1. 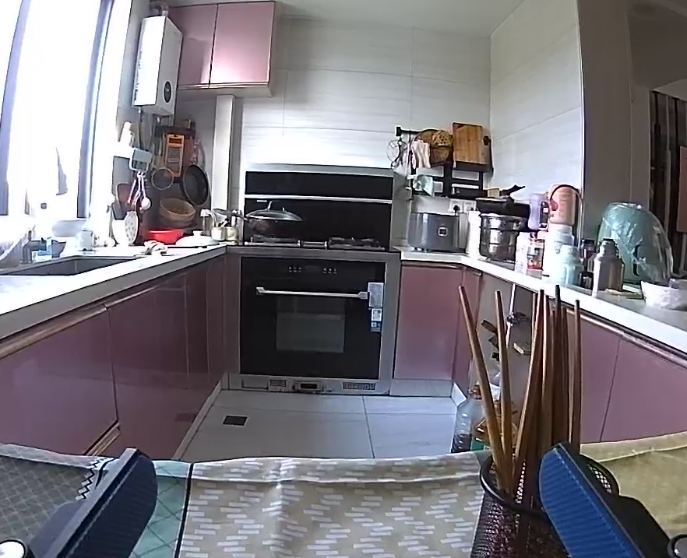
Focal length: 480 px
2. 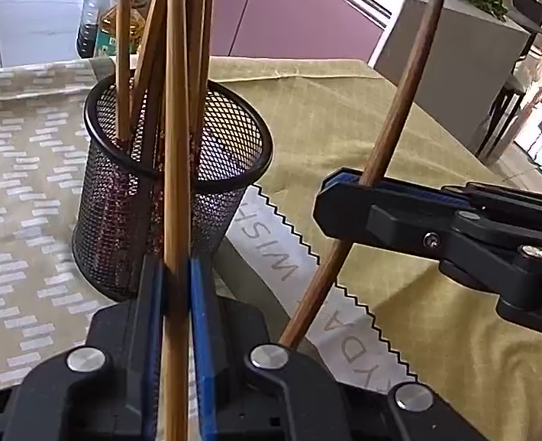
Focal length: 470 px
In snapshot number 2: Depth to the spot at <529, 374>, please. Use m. 0.32 meters
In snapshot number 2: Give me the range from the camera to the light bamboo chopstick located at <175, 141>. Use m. 0.12 meters
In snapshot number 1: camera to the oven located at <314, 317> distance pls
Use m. 2.53 meters
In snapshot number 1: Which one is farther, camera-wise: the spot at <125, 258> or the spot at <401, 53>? the spot at <401, 53>
